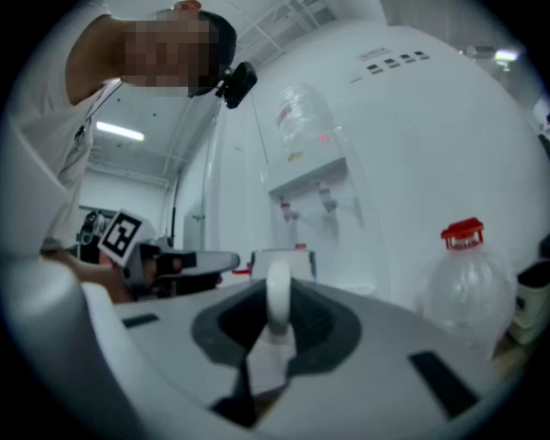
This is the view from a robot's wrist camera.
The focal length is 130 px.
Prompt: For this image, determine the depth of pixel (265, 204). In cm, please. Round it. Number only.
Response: 40

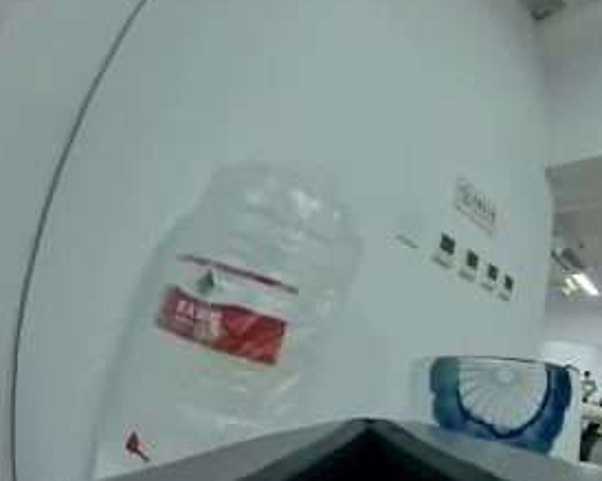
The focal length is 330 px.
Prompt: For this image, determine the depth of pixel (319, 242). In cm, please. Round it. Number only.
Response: 42

